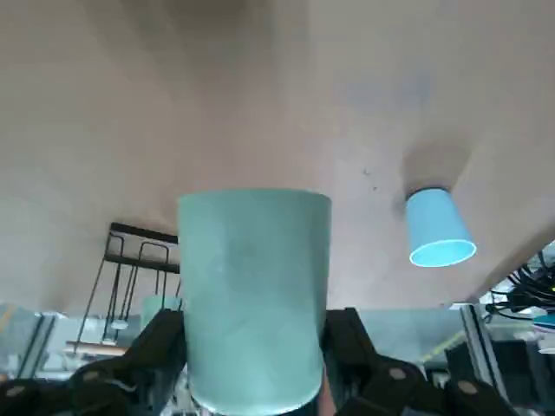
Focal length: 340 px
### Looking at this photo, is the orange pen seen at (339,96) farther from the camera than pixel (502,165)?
I can't spot any orange pen.

